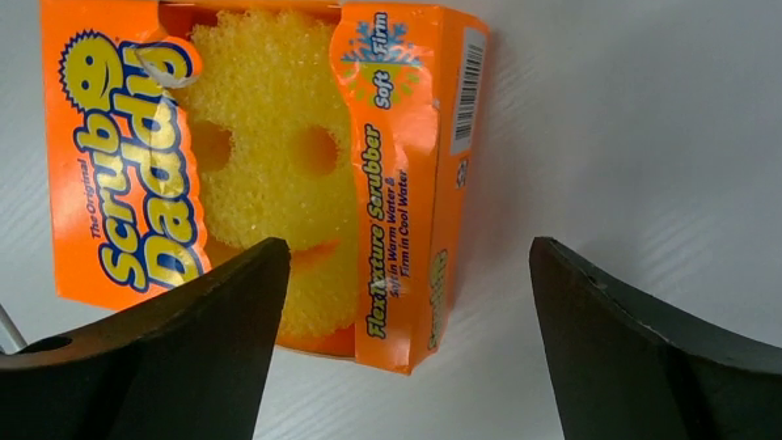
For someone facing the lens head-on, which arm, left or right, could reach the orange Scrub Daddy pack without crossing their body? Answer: right
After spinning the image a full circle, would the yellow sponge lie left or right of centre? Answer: left
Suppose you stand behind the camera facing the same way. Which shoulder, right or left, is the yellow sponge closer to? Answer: left
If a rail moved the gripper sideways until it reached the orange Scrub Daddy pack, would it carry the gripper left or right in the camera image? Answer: left
